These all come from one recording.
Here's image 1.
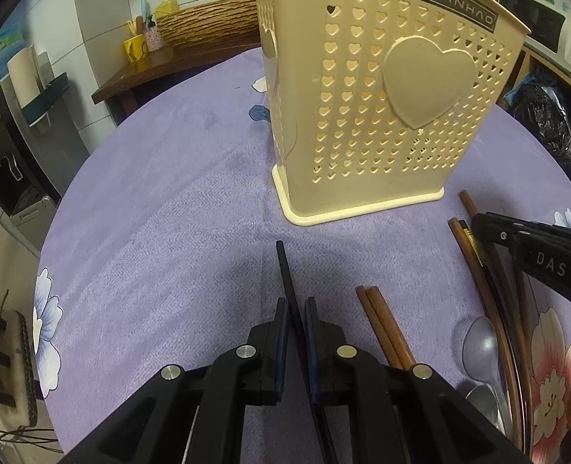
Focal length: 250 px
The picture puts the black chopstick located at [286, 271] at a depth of 0.138 metres.
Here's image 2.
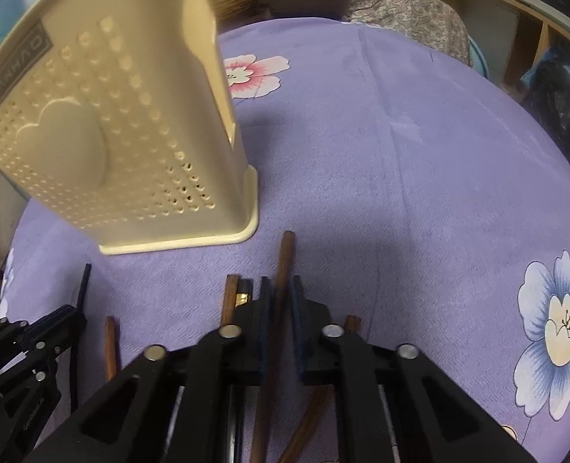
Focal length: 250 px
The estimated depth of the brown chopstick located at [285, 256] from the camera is 0.137 metres.
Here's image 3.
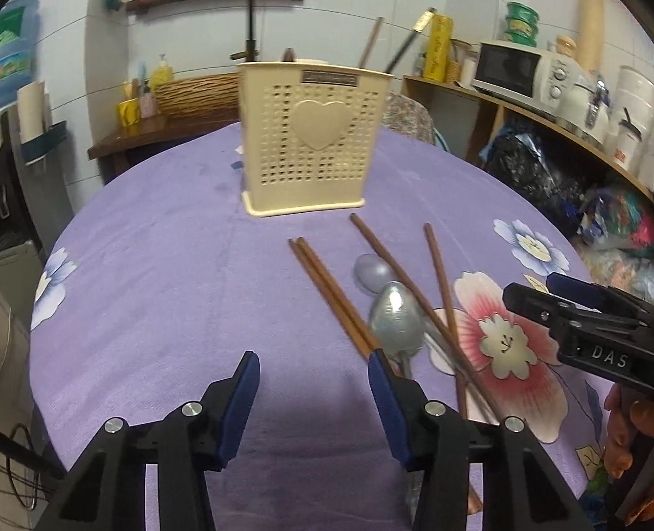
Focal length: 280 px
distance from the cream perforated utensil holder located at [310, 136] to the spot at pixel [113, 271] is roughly 0.217 metres
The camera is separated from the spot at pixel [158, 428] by 0.058 metres.
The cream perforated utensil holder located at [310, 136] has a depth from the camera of 0.238 metres.
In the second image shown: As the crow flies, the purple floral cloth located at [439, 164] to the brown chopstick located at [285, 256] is 0.139 metres.
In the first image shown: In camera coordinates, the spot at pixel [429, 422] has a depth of 0.039 metres.
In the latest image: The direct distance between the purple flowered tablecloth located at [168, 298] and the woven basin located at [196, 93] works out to 0.746 metres.
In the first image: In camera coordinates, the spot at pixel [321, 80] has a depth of 0.078 metres.
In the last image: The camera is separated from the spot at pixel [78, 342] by 0.137 metres.
